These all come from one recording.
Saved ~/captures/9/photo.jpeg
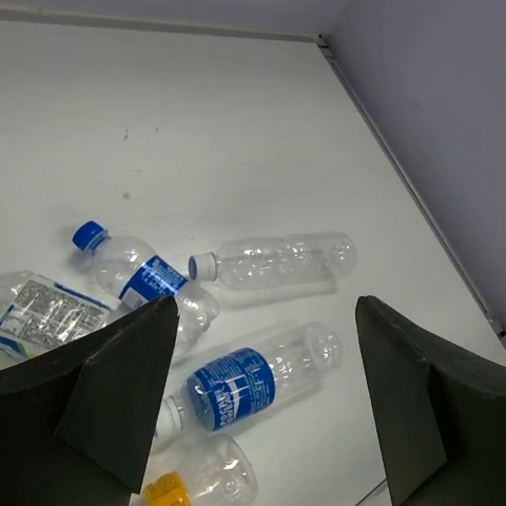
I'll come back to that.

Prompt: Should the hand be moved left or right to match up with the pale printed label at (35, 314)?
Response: Left.

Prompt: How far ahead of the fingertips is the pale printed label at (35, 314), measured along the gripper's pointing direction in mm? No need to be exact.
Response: 89 mm.

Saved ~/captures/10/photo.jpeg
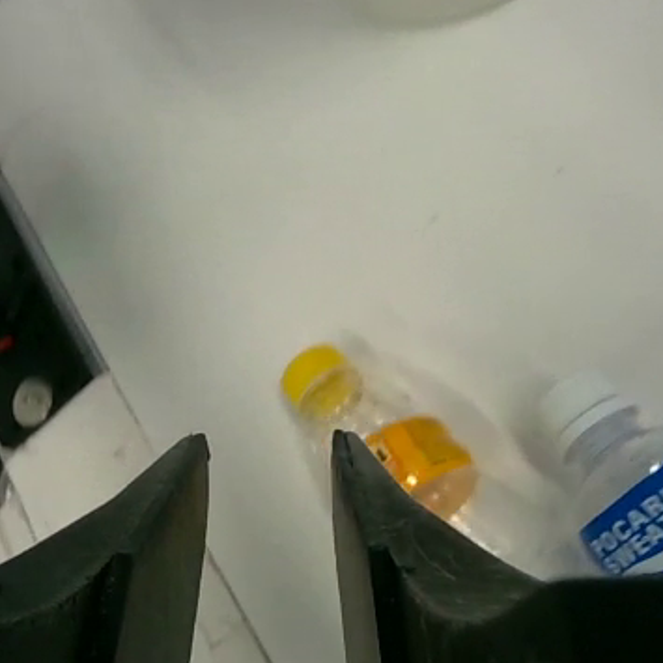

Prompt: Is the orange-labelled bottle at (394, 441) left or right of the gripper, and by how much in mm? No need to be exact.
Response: Right 44 mm.

